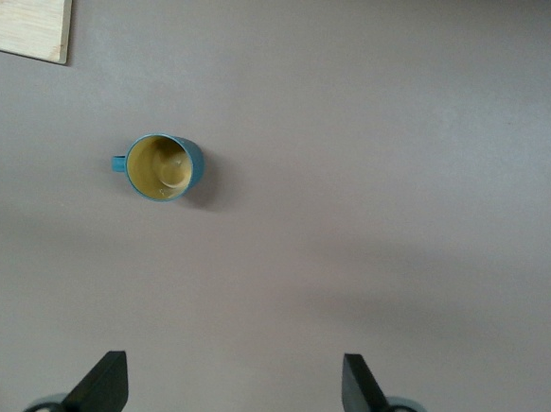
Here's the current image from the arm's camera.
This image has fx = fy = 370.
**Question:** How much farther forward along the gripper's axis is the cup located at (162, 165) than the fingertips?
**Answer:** 0.38 m or so.

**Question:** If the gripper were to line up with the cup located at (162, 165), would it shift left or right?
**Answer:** Pretty sure it's left.

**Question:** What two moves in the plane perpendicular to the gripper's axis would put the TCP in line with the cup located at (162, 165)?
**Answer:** Shift 0.13 m to the left and 0.11 m up.

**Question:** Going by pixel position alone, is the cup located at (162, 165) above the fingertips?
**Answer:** Yes.

